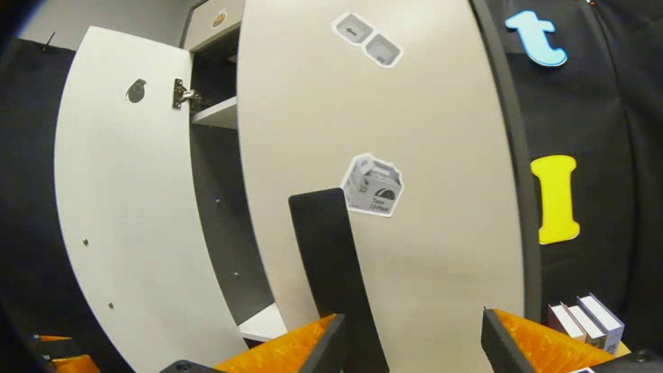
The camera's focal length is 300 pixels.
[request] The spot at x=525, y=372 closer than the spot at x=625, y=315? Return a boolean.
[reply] True
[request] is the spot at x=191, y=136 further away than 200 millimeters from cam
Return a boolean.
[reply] True
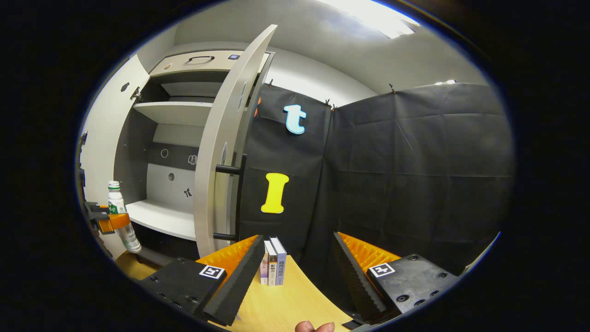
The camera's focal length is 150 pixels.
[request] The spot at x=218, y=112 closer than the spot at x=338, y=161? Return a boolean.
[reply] True
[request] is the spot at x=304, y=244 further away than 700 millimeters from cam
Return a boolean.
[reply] True
